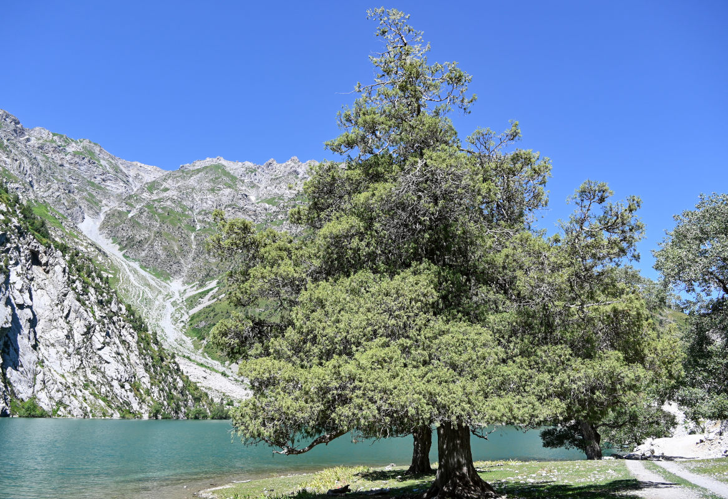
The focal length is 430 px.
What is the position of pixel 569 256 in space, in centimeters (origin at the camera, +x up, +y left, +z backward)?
(-26, -750, -1572)

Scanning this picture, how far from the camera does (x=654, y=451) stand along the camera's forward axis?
151 feet

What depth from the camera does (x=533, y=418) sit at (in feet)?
43.9

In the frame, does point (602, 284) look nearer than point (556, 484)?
Yes

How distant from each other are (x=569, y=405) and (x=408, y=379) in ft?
19.0

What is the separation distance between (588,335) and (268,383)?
11.4 meters

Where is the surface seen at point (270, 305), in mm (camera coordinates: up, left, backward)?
(-2696, 4469, -20594)

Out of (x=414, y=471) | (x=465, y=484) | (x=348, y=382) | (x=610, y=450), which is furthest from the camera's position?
(x=610, y=450)

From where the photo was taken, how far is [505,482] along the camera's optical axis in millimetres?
22609

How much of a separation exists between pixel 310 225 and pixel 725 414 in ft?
78.4

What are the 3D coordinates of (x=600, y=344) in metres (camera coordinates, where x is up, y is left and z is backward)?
(-3.48, -8.64, -15.76)

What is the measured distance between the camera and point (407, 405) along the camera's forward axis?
12.8m

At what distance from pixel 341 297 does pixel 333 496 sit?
419 inches

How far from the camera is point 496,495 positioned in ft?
54.1

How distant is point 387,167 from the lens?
807 inches

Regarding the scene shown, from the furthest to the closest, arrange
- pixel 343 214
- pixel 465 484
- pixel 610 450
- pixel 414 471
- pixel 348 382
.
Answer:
pixel 610 450
pixel 414 471
pixel 343 214
pixel 465 484
pixel 348 382

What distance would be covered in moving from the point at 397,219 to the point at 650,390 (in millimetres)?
17305

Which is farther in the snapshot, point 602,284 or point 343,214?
point 343,214

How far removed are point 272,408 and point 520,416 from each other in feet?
25.4

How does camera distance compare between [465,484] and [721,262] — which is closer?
[465,484]

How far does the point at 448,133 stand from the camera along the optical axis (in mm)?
20812

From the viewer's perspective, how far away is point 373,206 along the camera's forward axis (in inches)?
720

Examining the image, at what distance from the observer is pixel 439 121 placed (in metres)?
19.8
